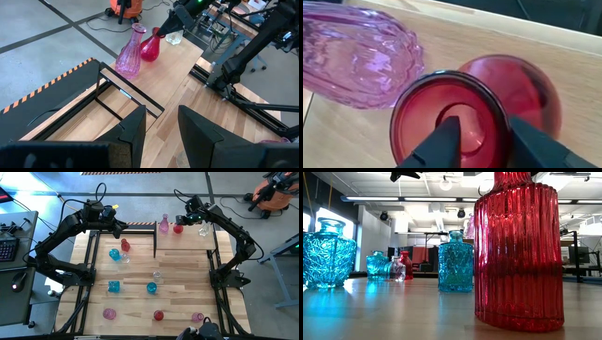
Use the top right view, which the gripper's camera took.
Prompt: If I'm looking through this camera, how far away is the round red vase at <477, 129>, in centimeters?
Response: 10.2 centimeters

